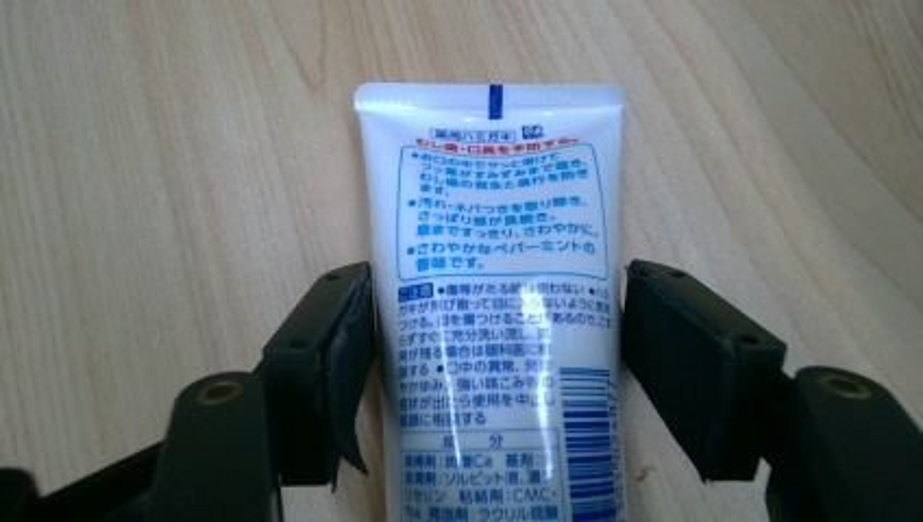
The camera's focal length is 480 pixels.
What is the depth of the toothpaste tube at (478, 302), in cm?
8.1
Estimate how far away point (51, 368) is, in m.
0.108
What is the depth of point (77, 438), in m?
0.105
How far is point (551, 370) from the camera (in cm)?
8.0
